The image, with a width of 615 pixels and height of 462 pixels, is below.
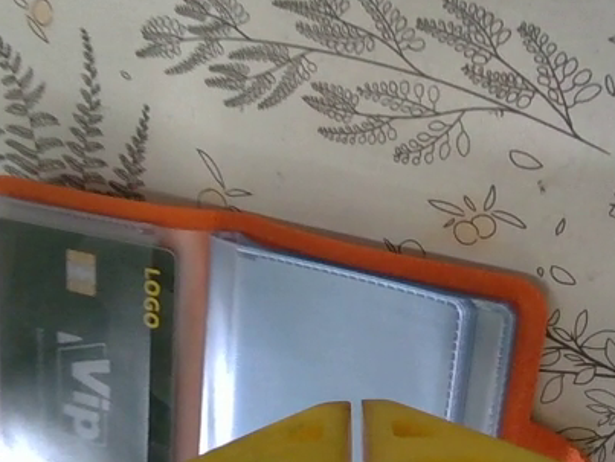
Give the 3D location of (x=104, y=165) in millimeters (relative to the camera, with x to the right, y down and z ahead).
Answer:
(-55, -18, 165)

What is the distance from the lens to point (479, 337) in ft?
0.376

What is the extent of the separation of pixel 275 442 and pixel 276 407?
63 mm

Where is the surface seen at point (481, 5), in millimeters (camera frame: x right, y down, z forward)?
(33, -43, 110)

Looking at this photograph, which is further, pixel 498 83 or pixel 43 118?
pixel 43 118

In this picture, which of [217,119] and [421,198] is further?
[217,119]

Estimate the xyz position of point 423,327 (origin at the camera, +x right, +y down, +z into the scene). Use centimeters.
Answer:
(2.3, 1.9, 11.8)

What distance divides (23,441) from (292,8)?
0.459ft

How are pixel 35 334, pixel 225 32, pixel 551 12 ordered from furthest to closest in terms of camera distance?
pixel 35 334
pixel 225 32
pixel 551 12

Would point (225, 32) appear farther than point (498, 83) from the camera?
Yes

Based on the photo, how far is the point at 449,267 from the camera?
121mm

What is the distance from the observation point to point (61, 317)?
15.8cm

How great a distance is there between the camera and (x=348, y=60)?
0.125 metres

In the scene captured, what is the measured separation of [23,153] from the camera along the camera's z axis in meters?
0.179

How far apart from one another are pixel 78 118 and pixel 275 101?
63 millimetres

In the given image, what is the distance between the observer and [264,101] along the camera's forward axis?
137 millimetres

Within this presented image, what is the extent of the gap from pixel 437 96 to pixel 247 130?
0.046 metres

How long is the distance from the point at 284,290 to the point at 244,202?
0.026 metres

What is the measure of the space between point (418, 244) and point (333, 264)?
0.019 m

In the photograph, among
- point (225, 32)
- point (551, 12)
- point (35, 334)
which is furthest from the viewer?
point (35, 334)

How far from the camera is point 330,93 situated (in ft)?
0.423

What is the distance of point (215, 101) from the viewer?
0.143 metres

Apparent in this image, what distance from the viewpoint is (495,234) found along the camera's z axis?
0.118 meters
